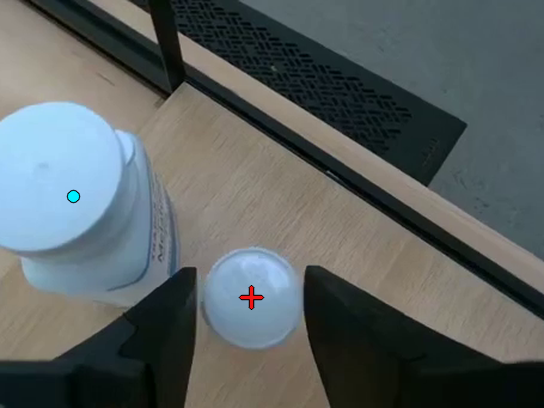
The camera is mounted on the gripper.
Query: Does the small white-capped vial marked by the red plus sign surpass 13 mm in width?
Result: yep
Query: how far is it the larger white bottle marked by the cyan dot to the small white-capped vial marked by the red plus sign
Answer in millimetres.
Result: 49 mm
